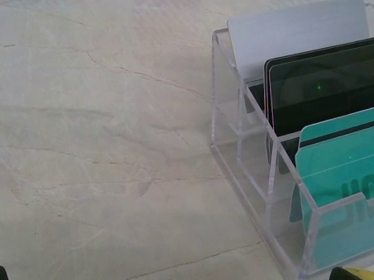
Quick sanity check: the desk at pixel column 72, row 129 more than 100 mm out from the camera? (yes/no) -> yes
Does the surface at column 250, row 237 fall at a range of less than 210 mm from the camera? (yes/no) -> yes
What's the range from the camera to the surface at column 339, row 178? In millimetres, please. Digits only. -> 148
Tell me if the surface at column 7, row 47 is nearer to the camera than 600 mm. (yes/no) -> yes
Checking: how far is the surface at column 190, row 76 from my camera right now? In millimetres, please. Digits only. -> 246
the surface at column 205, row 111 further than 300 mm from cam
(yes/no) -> no
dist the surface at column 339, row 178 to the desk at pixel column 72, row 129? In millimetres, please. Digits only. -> 153
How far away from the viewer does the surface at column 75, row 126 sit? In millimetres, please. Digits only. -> 205
